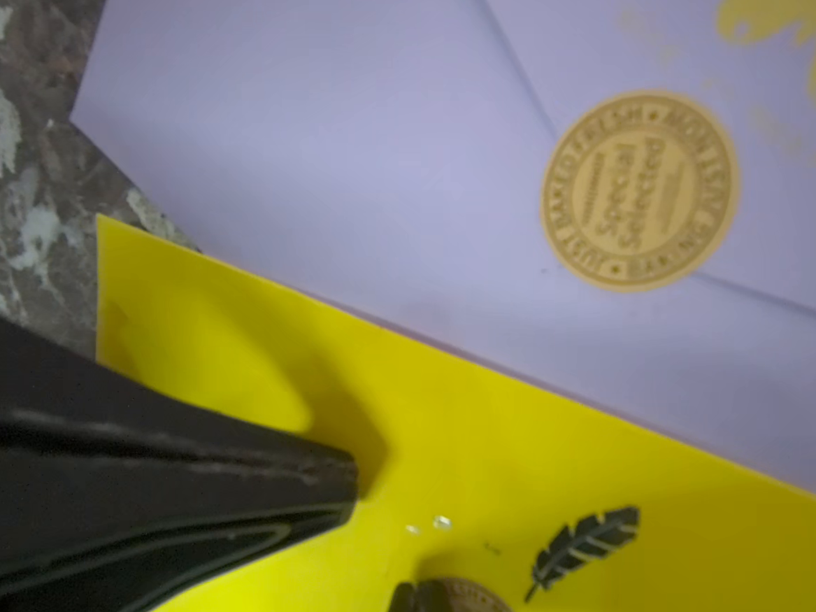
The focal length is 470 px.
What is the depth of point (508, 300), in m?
0.080
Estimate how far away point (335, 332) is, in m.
0.092
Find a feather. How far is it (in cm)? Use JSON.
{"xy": [577, 546], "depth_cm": 8.0}
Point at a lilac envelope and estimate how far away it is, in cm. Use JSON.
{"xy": [306, 94], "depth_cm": 8.7}
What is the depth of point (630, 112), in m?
0.068
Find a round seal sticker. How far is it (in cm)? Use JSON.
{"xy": [642, 171], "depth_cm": 6.9}
